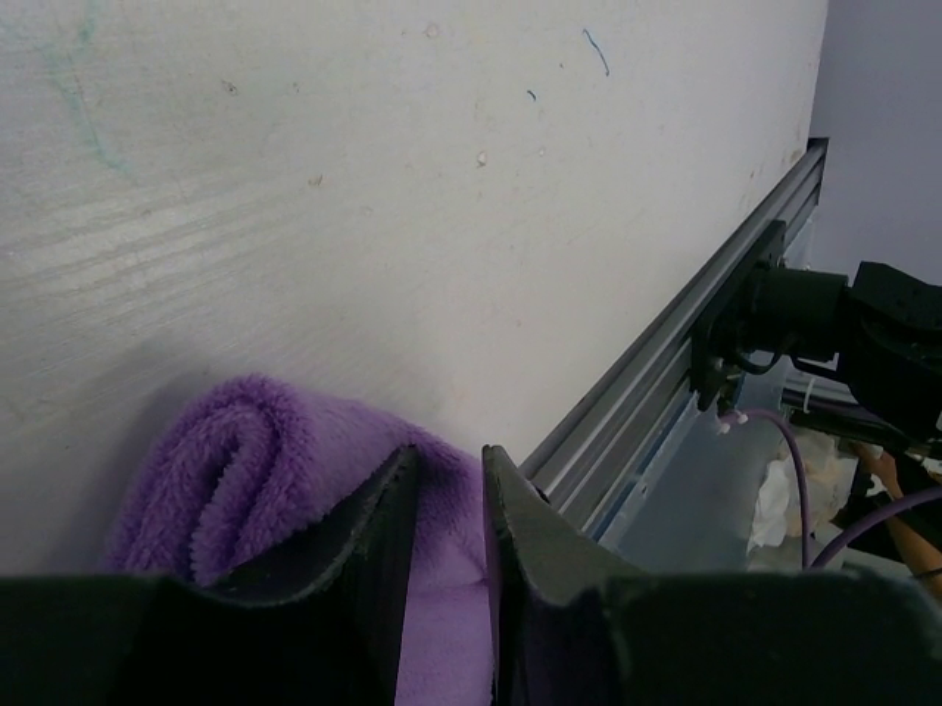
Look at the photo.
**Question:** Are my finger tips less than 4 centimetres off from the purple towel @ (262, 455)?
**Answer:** No.

